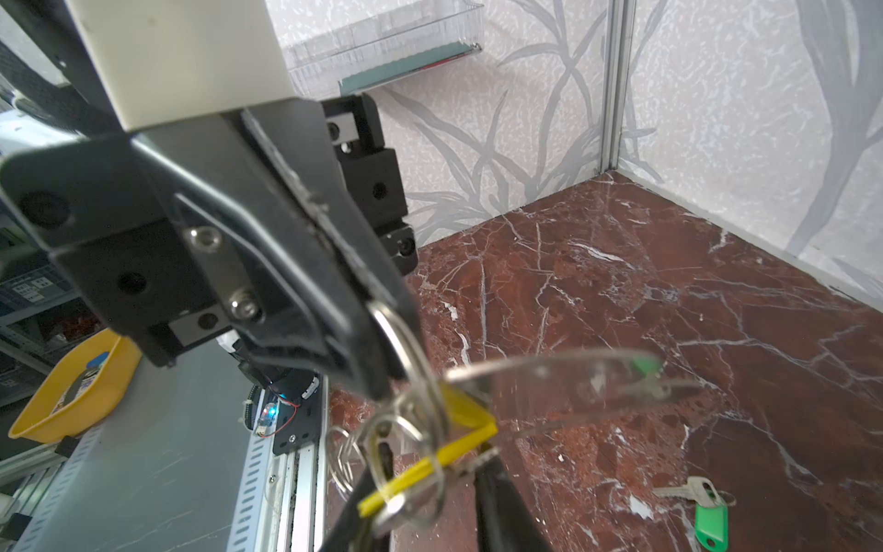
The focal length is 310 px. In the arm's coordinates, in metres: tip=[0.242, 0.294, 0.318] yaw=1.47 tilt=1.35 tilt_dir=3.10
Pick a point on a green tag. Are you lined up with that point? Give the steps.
Green tag: at (713, 533)
Where the gripper would land if lowered vertically: below the image
Gap right in the image ≈ 0.185 m
Gap up in the image ≈ 0.035 m
Image right, in the arm's axes = (cos(yaw), sin(yaw)) = (cos(1.47), sin(1.47)) = (0.101, 0.995)
Image up, in the arm's axes = (-sin(yaw), cos(yaw)) = (-0.995, 0.101)
Move = gap right × image right + gap up × image up = 0.185 × (0.101, 0.995) + 0.035 × (-0.995, 0.101) = (-0.016, 0.188) m
Target = tip + move = (0.242, 0.294) + (-0.016, 0.188) = (0.226, 0.482) m
Length of the move = √((-0.016)² + 0.188²) = 0.189 m
Lined up (within 0.02 m)? 0.189 ≥ 0.02, so no
